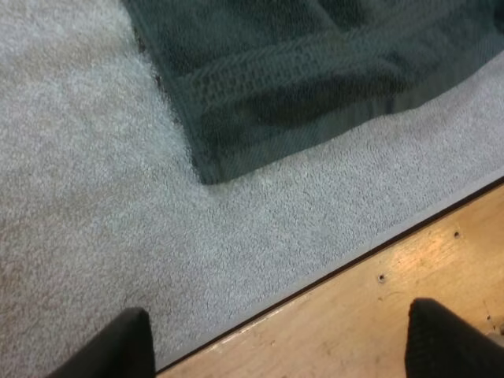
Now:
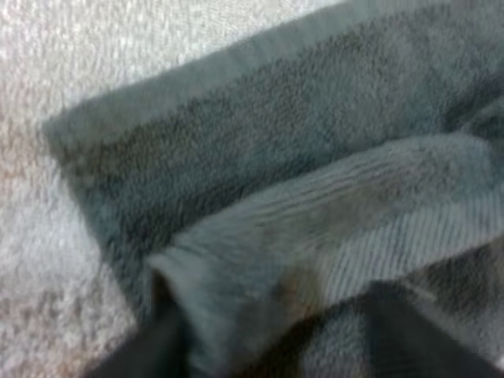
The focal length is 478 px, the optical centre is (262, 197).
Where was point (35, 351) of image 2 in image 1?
out of view
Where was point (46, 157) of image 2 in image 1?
out of view
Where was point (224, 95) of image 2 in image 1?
out of view
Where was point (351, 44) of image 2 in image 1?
out of view
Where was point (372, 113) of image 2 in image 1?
out of view
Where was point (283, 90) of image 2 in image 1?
out of view
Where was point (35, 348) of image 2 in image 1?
out of view
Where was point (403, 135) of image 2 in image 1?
out of view
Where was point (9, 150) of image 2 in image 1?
out of view
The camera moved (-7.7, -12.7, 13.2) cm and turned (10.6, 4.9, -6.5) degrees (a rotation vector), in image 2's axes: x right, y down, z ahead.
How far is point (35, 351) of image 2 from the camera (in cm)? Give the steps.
Match in image 1: out of view, so can't triangulate
Depth: about 13.3 cm
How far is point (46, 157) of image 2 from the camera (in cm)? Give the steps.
Match in image 1: out of view, so can't triangulate
Depth: about 14.1 cm
